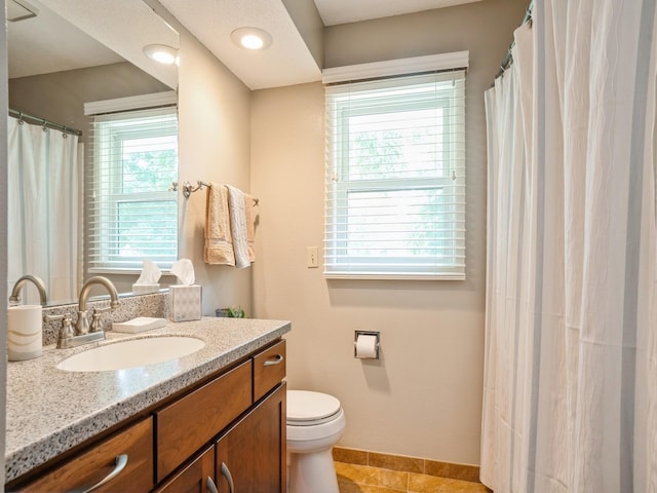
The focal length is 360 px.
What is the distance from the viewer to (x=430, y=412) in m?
1.93

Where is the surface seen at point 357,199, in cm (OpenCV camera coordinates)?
(17, -27, 205)

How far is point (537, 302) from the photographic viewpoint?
3.54 feet

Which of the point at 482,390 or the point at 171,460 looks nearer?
the point at 171,460

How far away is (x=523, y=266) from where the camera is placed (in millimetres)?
1353

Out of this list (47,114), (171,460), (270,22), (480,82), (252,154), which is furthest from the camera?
(252,154)

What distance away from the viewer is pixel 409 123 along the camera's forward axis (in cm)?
196

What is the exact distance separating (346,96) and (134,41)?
1.09 meters

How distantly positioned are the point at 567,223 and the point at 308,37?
5.04 feet

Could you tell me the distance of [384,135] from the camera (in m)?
2.00

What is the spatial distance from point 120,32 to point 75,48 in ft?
0.74

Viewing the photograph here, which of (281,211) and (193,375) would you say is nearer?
(193,375)

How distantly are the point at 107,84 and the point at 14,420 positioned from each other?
1.16m

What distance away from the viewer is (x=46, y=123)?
1062 millimetres

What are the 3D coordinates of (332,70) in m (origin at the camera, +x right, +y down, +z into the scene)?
(0.02, -1.00, 2.02)

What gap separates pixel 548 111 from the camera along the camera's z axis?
104cm

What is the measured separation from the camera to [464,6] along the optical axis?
6.21ft

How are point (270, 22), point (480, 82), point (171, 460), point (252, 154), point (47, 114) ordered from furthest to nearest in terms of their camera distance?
point (252, 154)
point (480, 82)
point (270, 22)
point (47, 114)
point (171, 460)

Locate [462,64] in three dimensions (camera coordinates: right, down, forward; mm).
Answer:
(694, -944, 1841)

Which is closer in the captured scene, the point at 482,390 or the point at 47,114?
the point at 47,114

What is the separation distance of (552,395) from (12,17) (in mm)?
1864

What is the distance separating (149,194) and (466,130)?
1.59 m

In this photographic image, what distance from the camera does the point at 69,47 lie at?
114 cm
